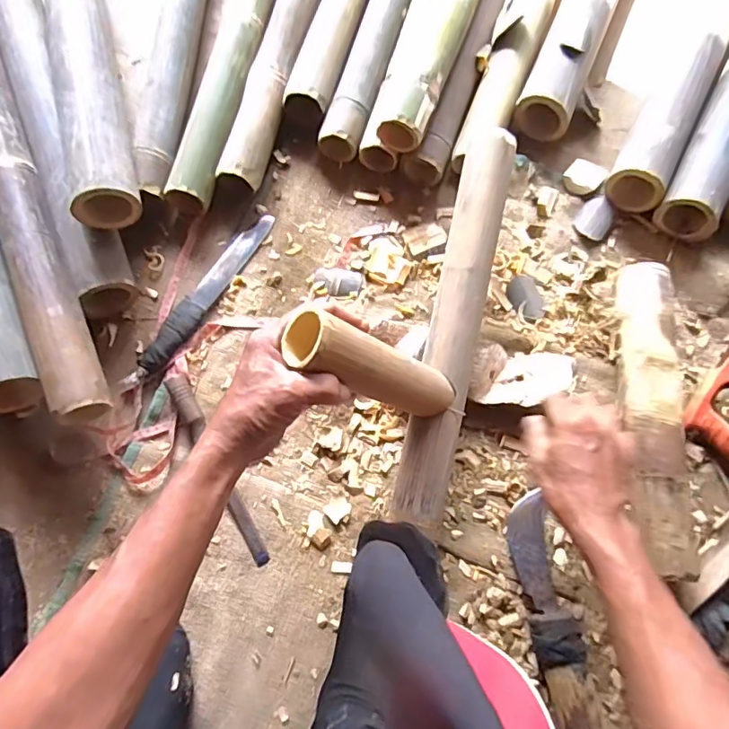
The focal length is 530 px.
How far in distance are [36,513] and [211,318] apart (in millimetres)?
304

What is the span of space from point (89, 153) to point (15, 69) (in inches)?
8.51

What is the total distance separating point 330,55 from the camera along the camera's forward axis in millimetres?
708

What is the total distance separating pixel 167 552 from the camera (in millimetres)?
369

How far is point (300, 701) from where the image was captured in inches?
22.02

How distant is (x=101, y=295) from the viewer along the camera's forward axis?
0.657 metres

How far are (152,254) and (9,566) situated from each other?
393mm

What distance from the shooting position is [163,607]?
0.358 m

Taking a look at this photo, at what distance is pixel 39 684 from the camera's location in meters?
0.306

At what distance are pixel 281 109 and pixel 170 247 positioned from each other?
0.764 ft

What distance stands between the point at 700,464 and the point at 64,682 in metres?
0.645

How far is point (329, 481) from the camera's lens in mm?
625

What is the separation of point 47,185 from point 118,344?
204 mm

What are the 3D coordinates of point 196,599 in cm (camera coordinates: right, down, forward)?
(-18.6, 26.0, 59.0)

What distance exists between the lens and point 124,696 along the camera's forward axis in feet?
1.070

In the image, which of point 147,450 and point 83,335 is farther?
point 147,450

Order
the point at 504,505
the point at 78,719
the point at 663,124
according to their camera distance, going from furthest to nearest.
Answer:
the point at 663,124 > the point at 504,505 > the point at 78,719

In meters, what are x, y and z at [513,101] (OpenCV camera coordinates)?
(0.195, -0.345, 0.700)

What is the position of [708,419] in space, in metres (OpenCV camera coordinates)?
(0.393, 0.063, 0.608)

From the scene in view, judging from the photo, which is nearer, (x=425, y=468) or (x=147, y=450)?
(x=425, y=468)

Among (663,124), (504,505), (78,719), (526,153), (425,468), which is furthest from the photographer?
(526,153)

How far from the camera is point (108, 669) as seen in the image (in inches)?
12.73

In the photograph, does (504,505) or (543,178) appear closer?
(504,505)
